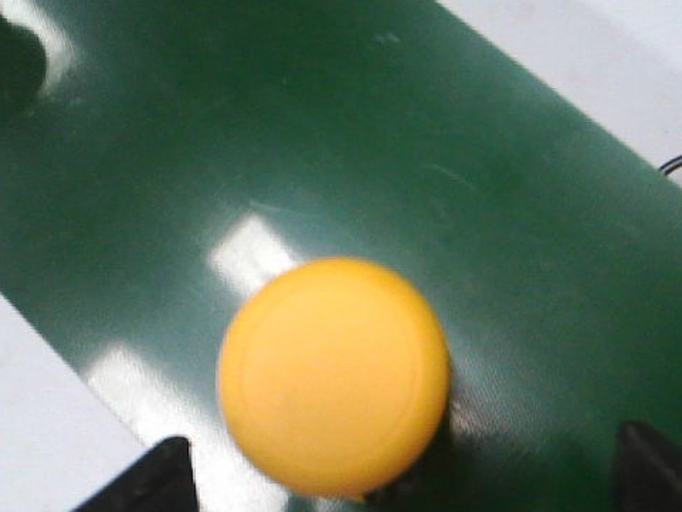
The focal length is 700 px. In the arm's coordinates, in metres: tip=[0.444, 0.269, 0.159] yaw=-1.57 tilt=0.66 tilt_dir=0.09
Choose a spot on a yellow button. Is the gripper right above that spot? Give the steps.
Yellow button: at (333, 369)
Where the gripper would land: (434, 492)
Error right in the image ~ -0.013 m
Error up in the image ~ 0.018 m
Image right, in the arm's axes = (cos(yaw), sin(yaw)) = (cos(-1.57), sin(-1.57)) = (0.001, -1.000)
Image up, in the arm's axes = (-sin(yaw), cos(yaw)) = (1.000, 0.001)
Move = error right * image right + error up * image up = -0.013 * (0.001, -1.000) + 0.018 * (1.000, 0.001) = (0.018, 0.013) m
Target = tip + move = (0.444, 0.269) + (0.018, 0.013) = (0.462, 0.282) m
Length of the move = sqrt(0.018**2 + 0.013**2) = 0.022 m
Lined up (within 0.02 m)? 0.022 >= 0.02, so no
